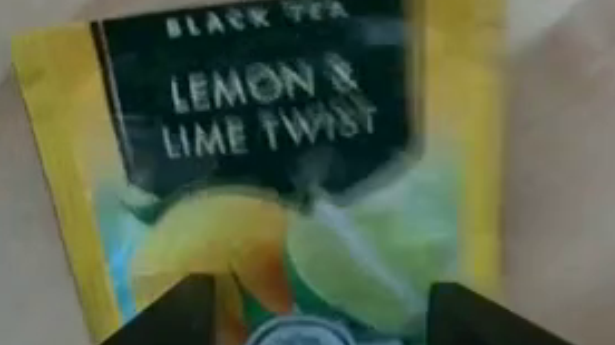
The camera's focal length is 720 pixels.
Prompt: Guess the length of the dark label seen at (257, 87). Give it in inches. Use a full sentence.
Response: Taking its longest dimension, the dark label seen at (257, 87) measures about 1.6 in.

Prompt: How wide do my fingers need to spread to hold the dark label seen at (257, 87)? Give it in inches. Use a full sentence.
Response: The real width of the dark label seen at (257, 87) is roughly 1.0 in.

